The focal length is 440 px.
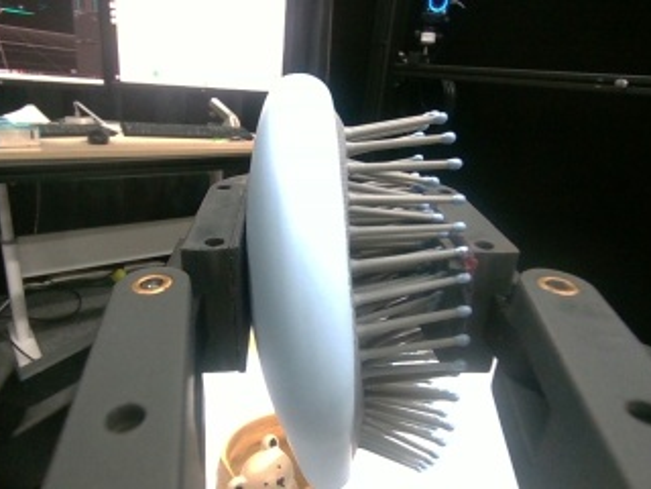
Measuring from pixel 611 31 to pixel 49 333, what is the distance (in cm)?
195.8

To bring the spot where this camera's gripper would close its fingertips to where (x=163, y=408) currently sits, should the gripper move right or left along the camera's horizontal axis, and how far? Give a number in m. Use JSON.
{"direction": "left", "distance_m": 0.020}

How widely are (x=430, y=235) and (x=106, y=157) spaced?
3.604 feet

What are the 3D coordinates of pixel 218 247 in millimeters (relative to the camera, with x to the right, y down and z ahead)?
(-20, 1, 83)

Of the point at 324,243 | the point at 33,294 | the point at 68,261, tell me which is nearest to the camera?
the point at 324,243

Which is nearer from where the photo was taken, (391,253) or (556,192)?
(391,253)

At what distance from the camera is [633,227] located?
41.41 inches

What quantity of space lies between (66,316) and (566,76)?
1.853m

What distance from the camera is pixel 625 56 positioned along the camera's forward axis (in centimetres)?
102.2

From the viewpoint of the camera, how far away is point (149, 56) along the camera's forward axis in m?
1.452

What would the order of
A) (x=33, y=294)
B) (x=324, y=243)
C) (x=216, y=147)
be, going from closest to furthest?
(x=324, y=243) → (x=216, y=147) → (x=33, y=294)

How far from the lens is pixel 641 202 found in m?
1.030

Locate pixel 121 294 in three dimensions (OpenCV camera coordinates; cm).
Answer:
(-3.5, 0.9, 7.4)

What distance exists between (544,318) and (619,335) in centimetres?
1.0

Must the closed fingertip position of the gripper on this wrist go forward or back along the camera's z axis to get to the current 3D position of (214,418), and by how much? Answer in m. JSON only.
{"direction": "forward", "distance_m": 0.280}

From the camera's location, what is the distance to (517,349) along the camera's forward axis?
7.9 centimetres

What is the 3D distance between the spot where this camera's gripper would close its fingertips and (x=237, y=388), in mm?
363

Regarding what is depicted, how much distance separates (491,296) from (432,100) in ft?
4.797

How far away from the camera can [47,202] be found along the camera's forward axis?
1.499 m

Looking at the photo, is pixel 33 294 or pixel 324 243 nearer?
pixel 324 243

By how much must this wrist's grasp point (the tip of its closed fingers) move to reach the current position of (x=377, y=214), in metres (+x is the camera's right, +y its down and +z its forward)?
(0.011, -0.002, -0.008)

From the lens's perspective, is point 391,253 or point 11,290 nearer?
point 391,253

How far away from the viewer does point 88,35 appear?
1363 millimetres

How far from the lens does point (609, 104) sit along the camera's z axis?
1051mm

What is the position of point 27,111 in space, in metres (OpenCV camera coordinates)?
(-0.757, -0.338, 1.085)

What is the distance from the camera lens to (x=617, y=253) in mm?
1086

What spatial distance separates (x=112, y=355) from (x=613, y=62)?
127.8 centimetres
